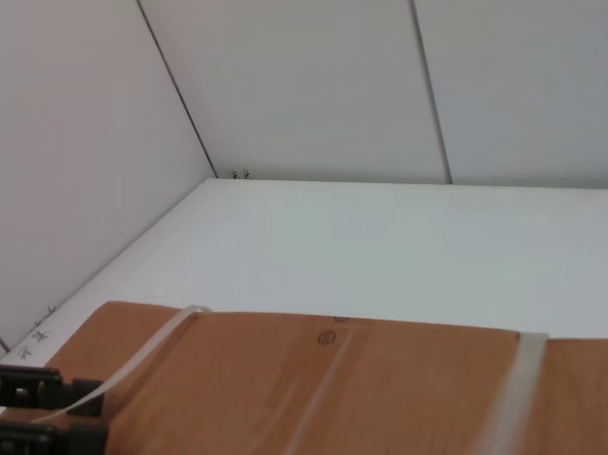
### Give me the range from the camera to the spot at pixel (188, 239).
From the viewpoint of this photo, the spot at pixel (188, 239) is 86.0 cm away.

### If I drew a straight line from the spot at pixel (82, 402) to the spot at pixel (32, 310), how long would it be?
The Euclidean distance from the spot at pixel (82, 402) to the spot at pixel (32, 310) measures 43.5 cm.

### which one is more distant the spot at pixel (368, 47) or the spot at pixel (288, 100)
In terms of distance to the camera, between the spot at pixel (368, 47) and the spot at pixel (288, 100) the larger belongs to the spot at pixel (288, 100).

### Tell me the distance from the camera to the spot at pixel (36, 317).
In camera coordinates, the spot at pixel (36, 317) has a depth of 81.6 cm.

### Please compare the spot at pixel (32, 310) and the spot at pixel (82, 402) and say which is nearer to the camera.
For the spot at pixel (32, 310) versus the spot at pixel (82, 402), closer to the camera is the spot at pixel (82, 402).

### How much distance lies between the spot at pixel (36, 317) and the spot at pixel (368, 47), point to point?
The Euclidean distance from the spot at pixel (36, 317) to the spot at pixel (368, 47) measures 55.6 cm.

